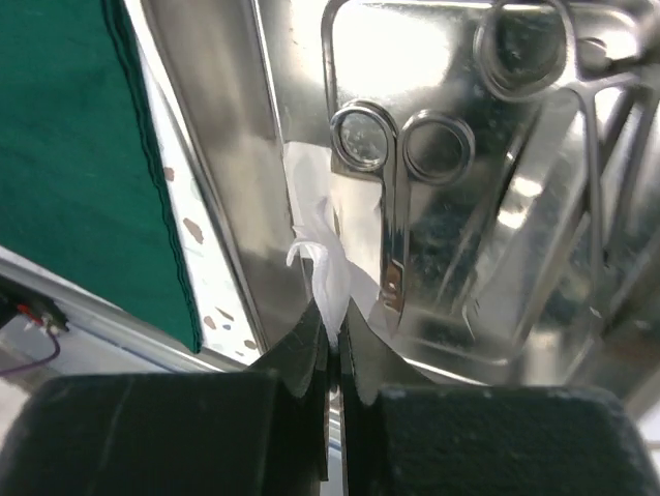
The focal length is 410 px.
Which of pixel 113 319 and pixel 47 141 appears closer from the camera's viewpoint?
pixel 47 141

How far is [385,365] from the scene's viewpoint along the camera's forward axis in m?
0.083

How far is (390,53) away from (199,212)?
15.0cm

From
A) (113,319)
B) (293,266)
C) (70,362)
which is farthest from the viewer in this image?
(70,362)

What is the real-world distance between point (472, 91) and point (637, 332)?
0.390 ft

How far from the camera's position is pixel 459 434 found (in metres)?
0.030

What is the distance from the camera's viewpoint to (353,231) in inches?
7.45

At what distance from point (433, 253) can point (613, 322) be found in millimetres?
77

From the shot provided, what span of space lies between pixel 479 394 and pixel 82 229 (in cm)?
34.7

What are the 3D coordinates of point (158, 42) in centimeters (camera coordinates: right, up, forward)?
(-4.6, 5.5, 11.0)

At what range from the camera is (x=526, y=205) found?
5.59 inches

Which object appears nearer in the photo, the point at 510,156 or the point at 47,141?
the point at 510,156

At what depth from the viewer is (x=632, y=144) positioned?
11.4 cm

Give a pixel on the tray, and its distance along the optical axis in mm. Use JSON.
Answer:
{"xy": [221, 175], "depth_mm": 145}

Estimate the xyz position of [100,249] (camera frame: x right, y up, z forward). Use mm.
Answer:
(-182, -1, 324)

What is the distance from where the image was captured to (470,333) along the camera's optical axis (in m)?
0.205

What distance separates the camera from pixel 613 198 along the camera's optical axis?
0.127 m

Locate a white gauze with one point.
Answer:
(328, 270)

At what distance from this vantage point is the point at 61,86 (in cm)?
20.5
